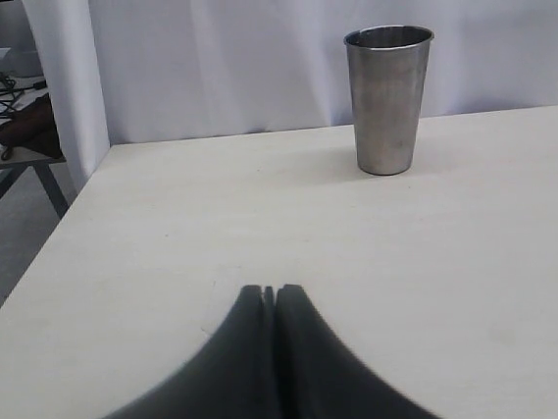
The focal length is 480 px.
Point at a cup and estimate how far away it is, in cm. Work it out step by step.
Location: (387, 98)
Edges: (388, 26), (388, 175)
Apparent size = 175 − 26 = 149 px
Physical size ≈ 16.0 cm
Distance from the camera = focal length × physical size / apparent size = 480 × 16.0 / 149 = 51.5 cm
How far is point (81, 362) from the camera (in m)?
0.364
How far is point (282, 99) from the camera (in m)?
0.660
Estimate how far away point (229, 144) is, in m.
0.669
